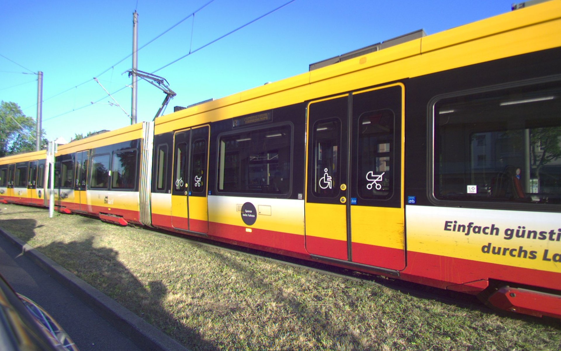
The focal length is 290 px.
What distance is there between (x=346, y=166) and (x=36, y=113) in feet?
103

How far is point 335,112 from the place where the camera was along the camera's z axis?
4237 millimetres

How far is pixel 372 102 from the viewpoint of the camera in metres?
3.86

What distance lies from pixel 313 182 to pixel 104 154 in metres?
8.58

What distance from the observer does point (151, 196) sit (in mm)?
7878

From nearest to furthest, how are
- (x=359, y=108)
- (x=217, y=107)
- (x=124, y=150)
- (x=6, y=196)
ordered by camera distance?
1. (x=359, y=108)
2. (x=217, y=107)
3. (x=124, y=150)
4. (x=6, y=196)

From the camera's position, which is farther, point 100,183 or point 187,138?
point 100,183

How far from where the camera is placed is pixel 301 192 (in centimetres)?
461

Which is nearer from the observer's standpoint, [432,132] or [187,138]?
[432,132]

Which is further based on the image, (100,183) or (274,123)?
(100,183)

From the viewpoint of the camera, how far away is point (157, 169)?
7.98 m

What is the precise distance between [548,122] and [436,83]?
2762mm

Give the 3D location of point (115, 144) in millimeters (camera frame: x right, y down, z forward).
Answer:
(-5307, -982, 9648)

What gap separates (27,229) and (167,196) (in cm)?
521

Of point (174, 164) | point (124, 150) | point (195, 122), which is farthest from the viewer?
point (124, 150)

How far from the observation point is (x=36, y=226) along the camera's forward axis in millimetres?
9720

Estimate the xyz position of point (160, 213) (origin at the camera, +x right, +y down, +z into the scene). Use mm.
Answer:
(-3027, 978, 7635)

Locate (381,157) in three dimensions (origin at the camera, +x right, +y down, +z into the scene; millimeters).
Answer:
(1373, -215, 3792)

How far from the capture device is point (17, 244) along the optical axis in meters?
6.55

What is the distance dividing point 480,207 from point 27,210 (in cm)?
2118

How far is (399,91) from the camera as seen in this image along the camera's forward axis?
366cm

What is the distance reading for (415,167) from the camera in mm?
3553

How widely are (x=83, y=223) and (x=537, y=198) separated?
40.3ft
